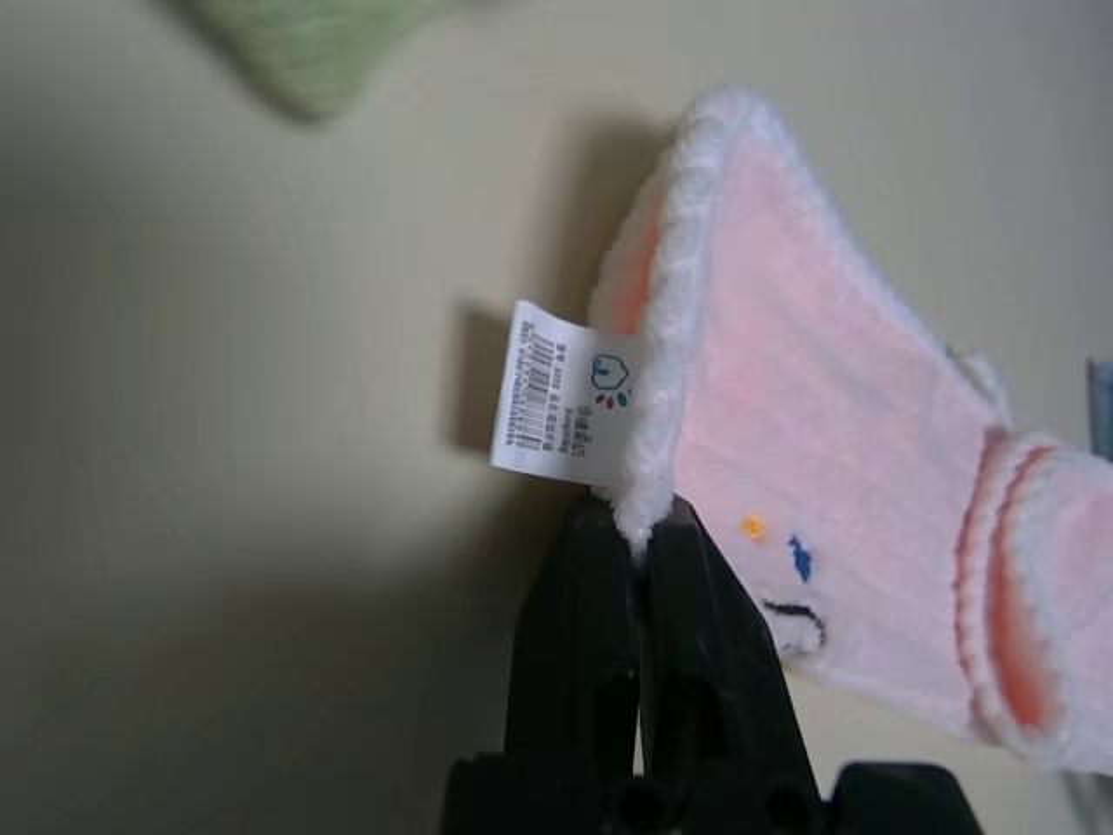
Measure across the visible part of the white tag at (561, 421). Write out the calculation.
Actual size ≈ 2.7 cm
Edge pixels: (552, 477), (578, 326)
Size in the image = √((578 − 552)² + (477 − 326)²) = 153 px
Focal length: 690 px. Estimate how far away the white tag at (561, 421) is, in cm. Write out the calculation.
Depth = focal length × actual size / size in the image = 690 × 2.7 / 153 = 12.2 cm
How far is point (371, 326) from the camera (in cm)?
11.1
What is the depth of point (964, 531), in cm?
23.0
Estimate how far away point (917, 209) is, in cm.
29.6
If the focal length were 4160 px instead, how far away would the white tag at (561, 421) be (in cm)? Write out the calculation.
Depth = focal length × actual size / size in the image = 4160 × 2.7 / 153 = 73.4 cm
